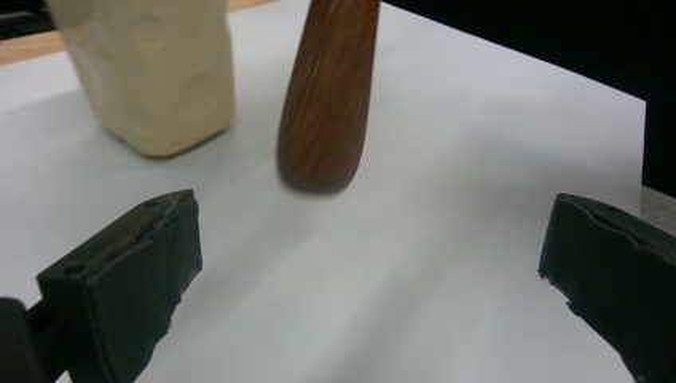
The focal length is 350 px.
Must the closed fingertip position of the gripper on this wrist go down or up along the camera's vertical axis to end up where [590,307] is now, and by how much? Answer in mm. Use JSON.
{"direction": "down", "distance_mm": 23}

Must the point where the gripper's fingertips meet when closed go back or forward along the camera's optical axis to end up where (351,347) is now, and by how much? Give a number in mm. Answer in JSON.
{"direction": "forward", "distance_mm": 62}

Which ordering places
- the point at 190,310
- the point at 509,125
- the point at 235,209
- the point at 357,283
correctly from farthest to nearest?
the point at 509,125 > the point at 235,209 > the point at 357,283 > the point at 190,310

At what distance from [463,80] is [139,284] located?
421 millimetres

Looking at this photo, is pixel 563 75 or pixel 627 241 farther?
pixel 563 75

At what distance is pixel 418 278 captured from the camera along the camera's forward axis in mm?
207

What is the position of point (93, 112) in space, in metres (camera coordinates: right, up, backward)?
(-0.176, 0.057, -0.247)

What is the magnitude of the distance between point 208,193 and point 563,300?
0.773 feet

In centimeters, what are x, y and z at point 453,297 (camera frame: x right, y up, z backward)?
(6.7, -6.2, -20.2)

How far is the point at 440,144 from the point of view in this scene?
311 millimetres

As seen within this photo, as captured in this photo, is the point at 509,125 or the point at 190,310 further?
the point at 509,125

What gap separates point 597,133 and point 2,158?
520 mm

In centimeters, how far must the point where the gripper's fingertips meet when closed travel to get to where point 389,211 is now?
13.4

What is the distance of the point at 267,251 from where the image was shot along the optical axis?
8.11 inches

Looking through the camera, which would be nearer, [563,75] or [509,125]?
[509,125]

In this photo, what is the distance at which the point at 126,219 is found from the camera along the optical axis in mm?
73

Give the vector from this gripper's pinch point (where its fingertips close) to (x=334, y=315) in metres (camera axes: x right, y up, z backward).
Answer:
(-0.012, -0.063, -0.072)

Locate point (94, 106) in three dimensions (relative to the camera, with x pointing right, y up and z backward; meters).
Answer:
(-0.169, 0.060, -0.239)

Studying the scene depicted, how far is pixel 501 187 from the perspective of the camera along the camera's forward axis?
0.918ft

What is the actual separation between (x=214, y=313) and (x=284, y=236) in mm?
60

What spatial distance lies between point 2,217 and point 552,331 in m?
0.319

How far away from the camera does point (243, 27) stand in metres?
0.428

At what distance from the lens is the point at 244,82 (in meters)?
0.338

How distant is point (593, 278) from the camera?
0.244 feet

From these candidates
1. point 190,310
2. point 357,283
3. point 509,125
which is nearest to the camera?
point 190,310

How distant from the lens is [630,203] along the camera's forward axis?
291 millimetres

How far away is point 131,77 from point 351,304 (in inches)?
7.04
